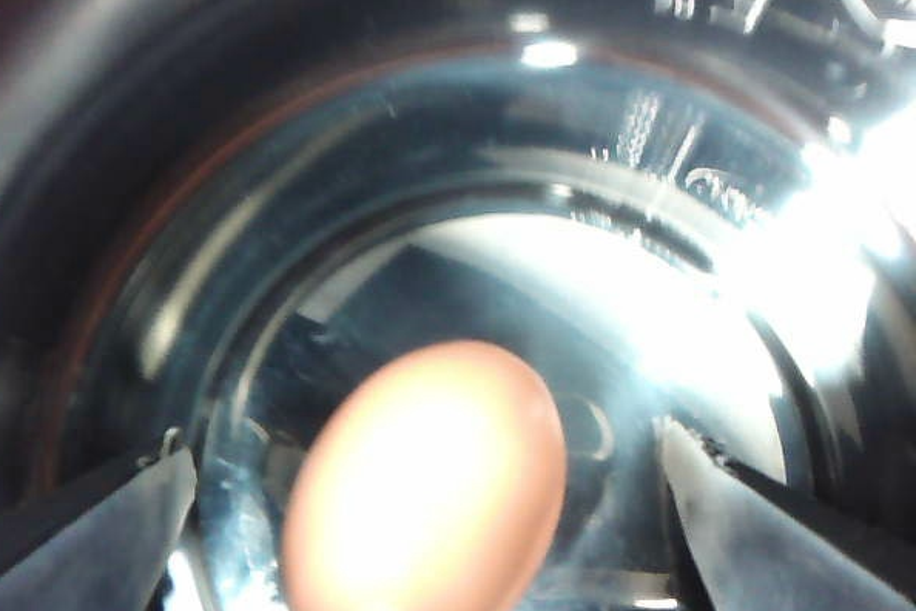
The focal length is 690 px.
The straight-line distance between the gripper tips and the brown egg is four centimetres.
